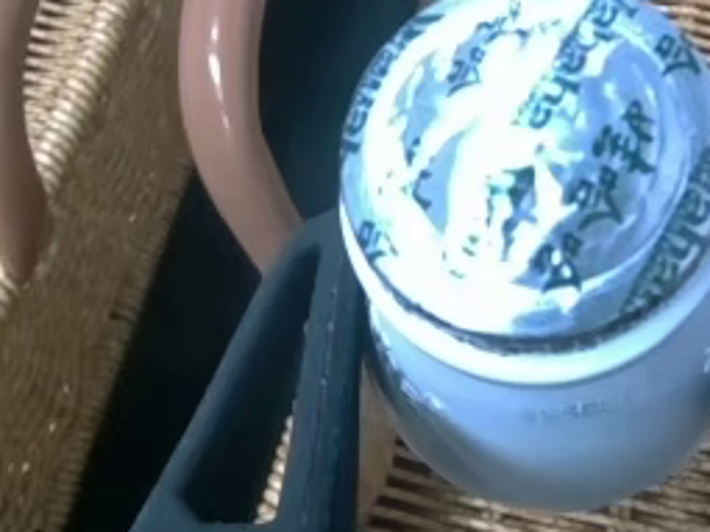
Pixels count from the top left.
**Question:** Of the spot at pixel (x=271, y=185) and the spot at pixel (x=689, y=29), which one is farther from the camera?
[A] the spot at pixel (x=271, y=185) [B] the spot at pixel (x=689, y=29)
**Answer:** B

**Question:** Seen from the camera, which is farther off, the spot at pixel (x=118, y=196) or the spot at pixel (x=218, y=419)?
[A] the spot at pixel (x=118, y=196) [B] the spot at pixel (x=218, y=419)
**Answer:** A

**Question:** In this picture, how far from the camera is the spot at pixel (x=341, y=466)?
[A] 9cm [B] 5cm
**Answer:** A

**Question:** From the camera, how far is the spot at pixel (x=271, y=218)?
[A] 16cm [B] 27cm [C] 10cm [D] 46cm
**Answer:** A

